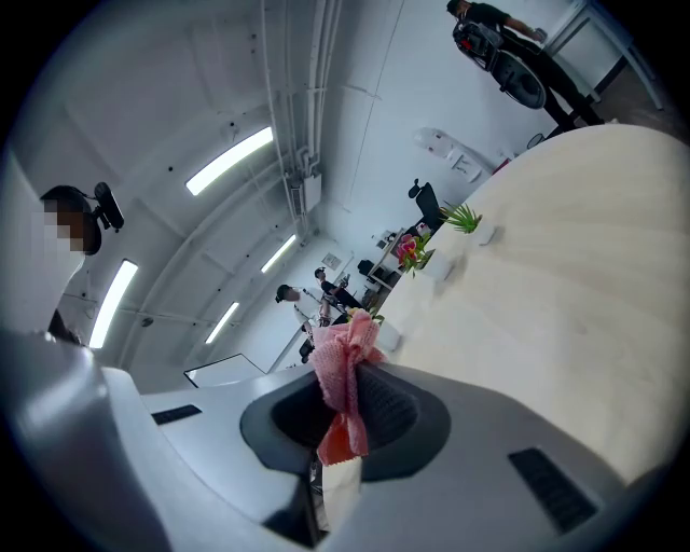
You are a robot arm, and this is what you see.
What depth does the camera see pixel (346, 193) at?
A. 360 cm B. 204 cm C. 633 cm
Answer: A.
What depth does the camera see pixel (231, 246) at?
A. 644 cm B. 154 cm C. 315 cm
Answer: C.
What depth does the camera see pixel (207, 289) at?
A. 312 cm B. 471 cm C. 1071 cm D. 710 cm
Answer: A.
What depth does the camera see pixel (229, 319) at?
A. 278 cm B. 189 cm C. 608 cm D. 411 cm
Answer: D.
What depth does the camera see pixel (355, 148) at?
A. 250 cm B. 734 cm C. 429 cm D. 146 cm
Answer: A.
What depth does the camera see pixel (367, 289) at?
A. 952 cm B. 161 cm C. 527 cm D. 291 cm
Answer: C.
